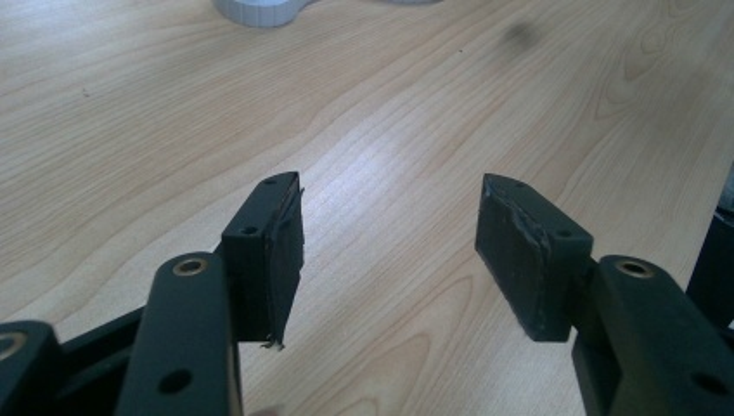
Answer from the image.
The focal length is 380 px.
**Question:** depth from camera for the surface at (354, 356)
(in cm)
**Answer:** That's 16.4 centimetres.

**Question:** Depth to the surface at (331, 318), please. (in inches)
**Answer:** I'd estimate 6.7 inches.

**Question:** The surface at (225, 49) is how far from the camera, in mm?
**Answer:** Maybe 234 millimetres.

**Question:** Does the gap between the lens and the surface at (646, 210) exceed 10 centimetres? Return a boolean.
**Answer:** True

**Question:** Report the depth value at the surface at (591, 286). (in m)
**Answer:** Estimated at 0.074 metres.

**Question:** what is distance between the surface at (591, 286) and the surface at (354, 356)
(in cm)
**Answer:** approx 11.4 centimetres

